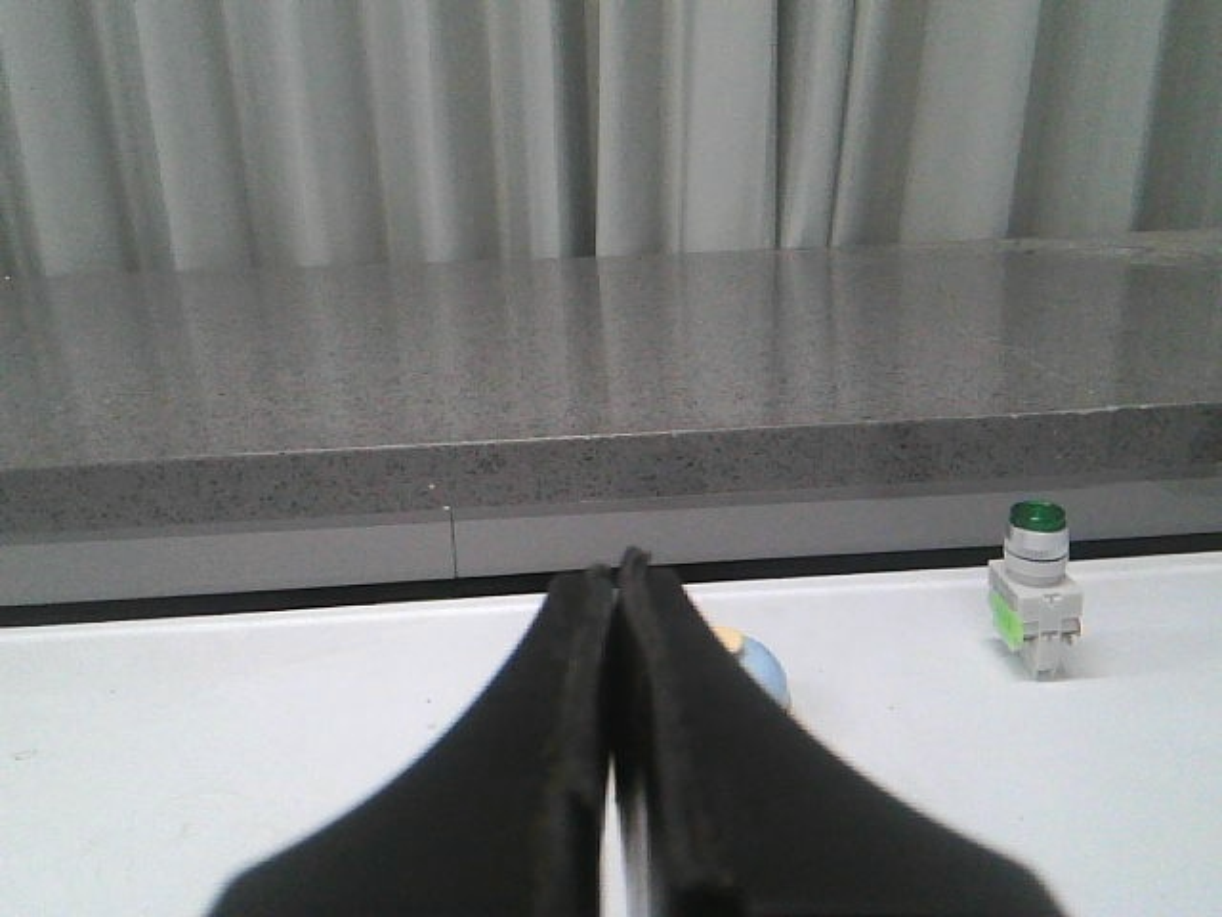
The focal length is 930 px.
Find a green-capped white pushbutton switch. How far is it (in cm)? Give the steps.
Position in the image: (1035, 597)
Endpoints: (1035, 501), (1035, 679)
Size in pixels = 679 − 501 = 178 px
Physical size ≈ 8.5 cm
Depth = focal length × physical size ÷ size in pixels = 930 × 8.5 ÷ 178 = 44.4 cm
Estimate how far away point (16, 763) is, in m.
0.41
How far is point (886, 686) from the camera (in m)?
0.45
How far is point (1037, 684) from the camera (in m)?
0.45
